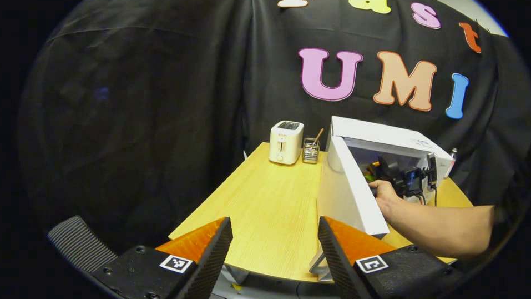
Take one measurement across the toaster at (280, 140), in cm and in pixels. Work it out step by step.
Actual size ≈ 13.0 cm
Opposite edges: (269, 139), (301, 144)
Size in pixels = √((301 − 269)² + (144 − 139)²) = 32 px
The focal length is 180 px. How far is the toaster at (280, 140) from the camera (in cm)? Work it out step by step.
Depth = focal length × actual size / size in pixels = 180 × 13.0 / 32 = 73.1 cm
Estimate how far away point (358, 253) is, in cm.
7.7
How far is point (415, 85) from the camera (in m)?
0.64
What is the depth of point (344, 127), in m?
0.52
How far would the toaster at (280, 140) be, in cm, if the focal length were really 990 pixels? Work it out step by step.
Depth = focal length × actual size / size in pixels = 990 × 13.0 / 32 = 402.2 cm
